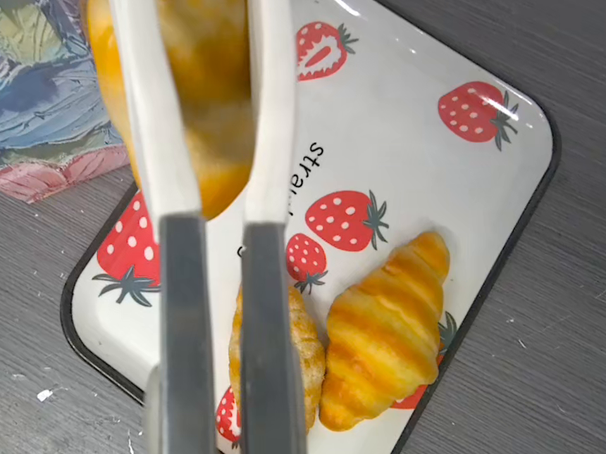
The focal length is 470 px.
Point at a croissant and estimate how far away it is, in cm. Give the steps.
Position in the image: (385, 313)
Edges: (326, 324), (439, 337)
Size in the image = sqrt((439 - 326)^2 + (337 - 324)^2) = 114 px
Real size: about 7.6 cm
Distance from the camera = focal length * real size / size in the image = 470 * 7.6 / 114 = 31.3 cm
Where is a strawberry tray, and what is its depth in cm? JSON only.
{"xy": [428, 146], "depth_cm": 38.3}
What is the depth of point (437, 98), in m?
0.39
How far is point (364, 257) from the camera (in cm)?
37.0
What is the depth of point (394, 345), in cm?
31.2
